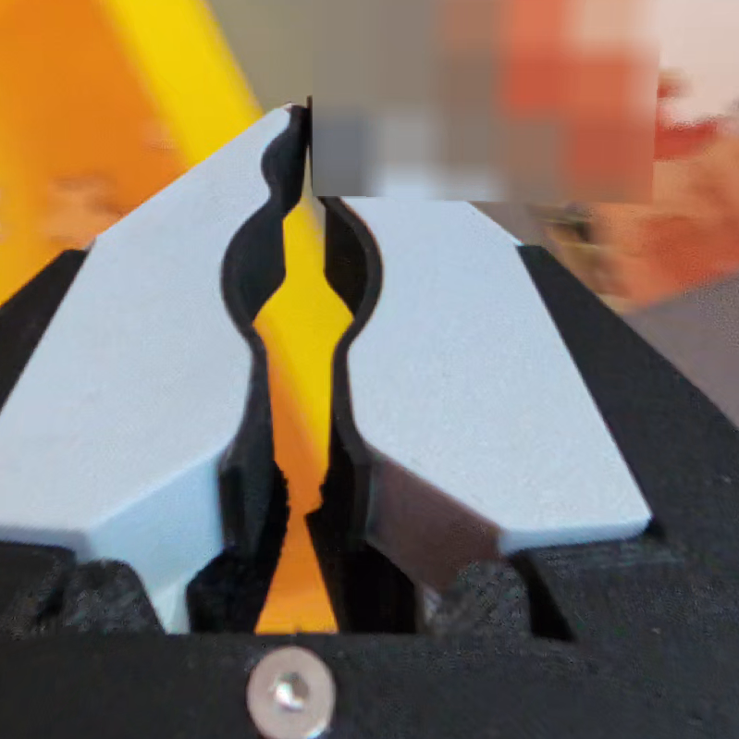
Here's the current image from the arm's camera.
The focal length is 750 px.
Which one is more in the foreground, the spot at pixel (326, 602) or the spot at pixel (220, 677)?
The spot at pixel (220, 677)

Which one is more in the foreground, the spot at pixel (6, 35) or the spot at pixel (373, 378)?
The spot at pixel (373, 378)

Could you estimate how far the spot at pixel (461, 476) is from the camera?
74 millimeters

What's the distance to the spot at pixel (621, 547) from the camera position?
71 millimeters

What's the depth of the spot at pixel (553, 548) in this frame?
71 millimeters

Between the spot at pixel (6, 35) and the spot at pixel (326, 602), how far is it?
278 millimeters

